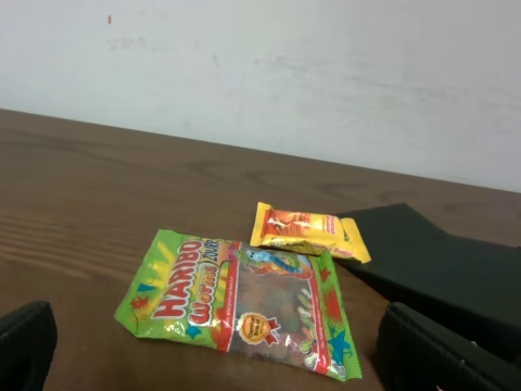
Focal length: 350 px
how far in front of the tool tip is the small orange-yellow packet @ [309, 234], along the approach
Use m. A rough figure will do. 0.25 m
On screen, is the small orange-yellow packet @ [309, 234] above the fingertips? yes
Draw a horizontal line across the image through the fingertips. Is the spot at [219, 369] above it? no
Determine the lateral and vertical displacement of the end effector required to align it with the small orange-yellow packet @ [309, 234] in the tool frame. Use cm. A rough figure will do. 10 cm to the right, 13 cm down
